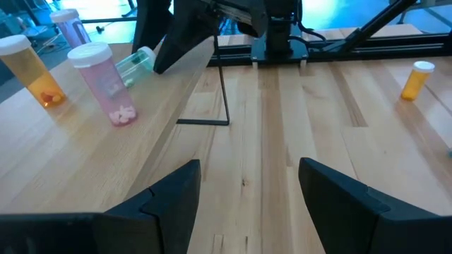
In the horizontal range covered by the green bottle seen at (138, 63) and the orange bottle seen at (417, 80), is the green bottle seen at (138, 63) at the left or right end? Left.
If the only one of the pink bottle seen at (106, 84) and the orange bottle seen at (417, 80) left unmoved is the one nearest the lens, is the pink bottle seen at (106, 84) left unmoved? Yes.
Is it true that the pink bottle seen at (106, 84) is anywhere but the right half of the image? Yes.
Starting at the middle of the photo, does the path to the pink bottle seen at (106, 84) head away from or towards the left border? Towards.
If the orange bottle seen at (417, 80) is nudged a bit to the left in the camera view, does the horizontal gap between it and the green bottle seen at (138, 63) shrink? Yes.
Leaving out the nearer of the pink bottle seen at (106, 84) and the orange bottle seen at (417, 80) to the camera, is the pink bottle seen at (106, 84) the one left? No.
